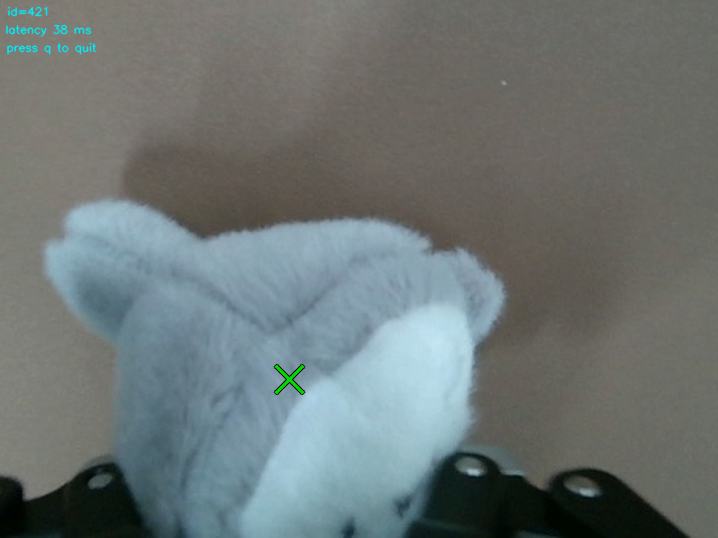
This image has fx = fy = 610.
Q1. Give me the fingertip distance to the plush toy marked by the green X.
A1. 4.6 centimeters

